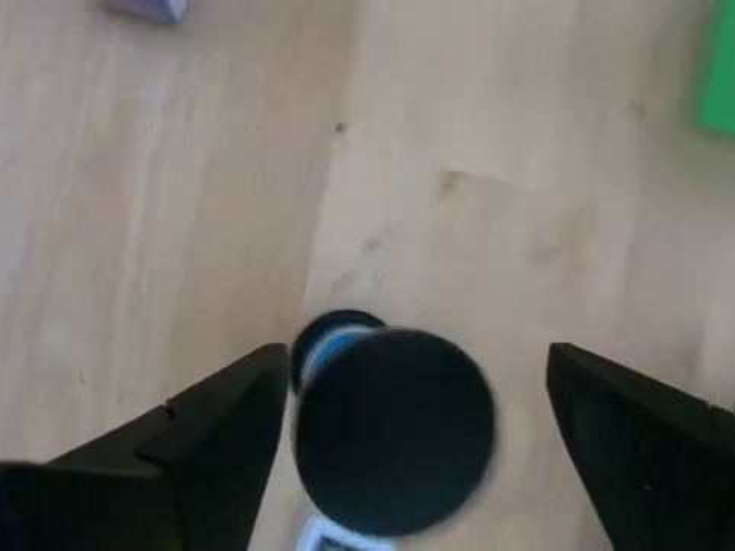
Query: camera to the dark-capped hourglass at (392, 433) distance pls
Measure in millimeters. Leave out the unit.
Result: 104
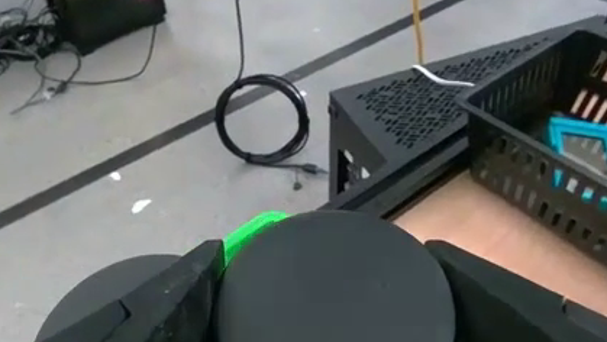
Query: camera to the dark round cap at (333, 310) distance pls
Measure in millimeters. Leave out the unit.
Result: 86
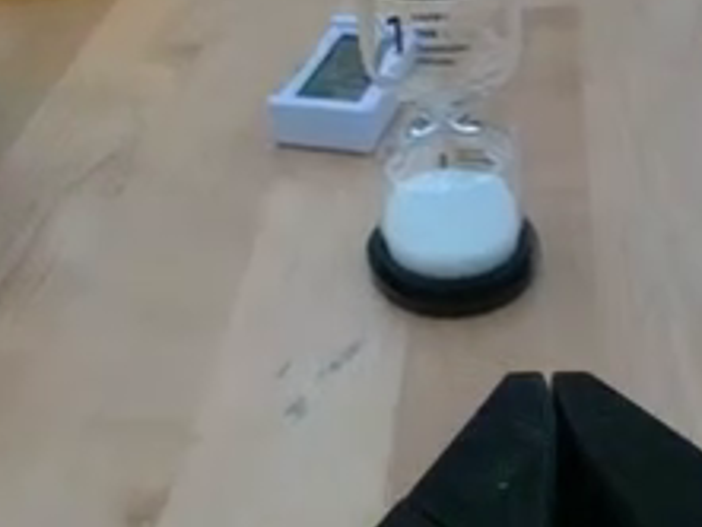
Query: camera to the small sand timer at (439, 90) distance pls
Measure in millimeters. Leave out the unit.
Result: 233
